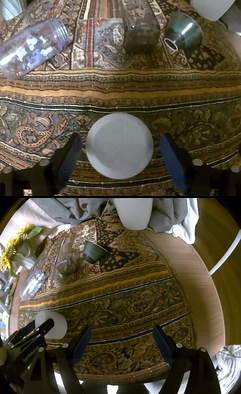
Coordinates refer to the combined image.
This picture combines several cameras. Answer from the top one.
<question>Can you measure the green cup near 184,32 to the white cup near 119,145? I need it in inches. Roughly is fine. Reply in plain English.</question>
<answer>The actual distance between the green cup near 184,32 and the white cup near 119,145 is close to 8 inches.</answer>
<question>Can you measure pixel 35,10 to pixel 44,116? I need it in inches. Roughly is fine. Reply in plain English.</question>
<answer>The actual distance between pixel 35,10 and pixel 44,116 is close to 13 inches.</answer>
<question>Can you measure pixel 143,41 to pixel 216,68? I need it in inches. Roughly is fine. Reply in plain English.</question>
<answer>The actual distance between pixel 143,41 and pixel 216,68 is close to 7 inches.</answer>
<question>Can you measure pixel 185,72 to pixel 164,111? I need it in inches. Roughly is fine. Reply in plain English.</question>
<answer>The actual distance between pixel 185,72 and pixel 164,111 is close to 3 inches.</answer>
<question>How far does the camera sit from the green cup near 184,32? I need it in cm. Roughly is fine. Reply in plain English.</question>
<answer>The depth of the green cup near 184,32 is 20 centimetres.</answer>
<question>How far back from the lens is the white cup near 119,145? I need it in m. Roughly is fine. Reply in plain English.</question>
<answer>The camera sees the white cup near 119,145 at a depth of 0.11 metres.</answer>
